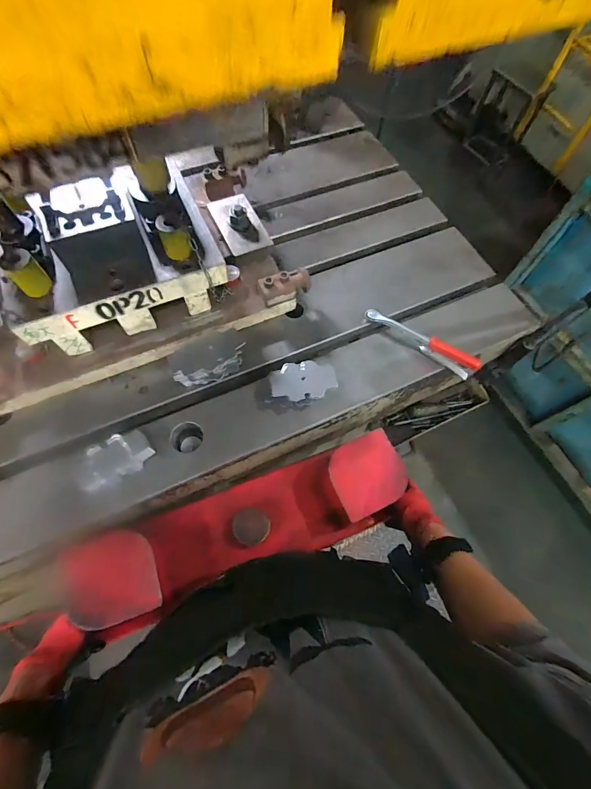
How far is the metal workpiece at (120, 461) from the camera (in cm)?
53.1
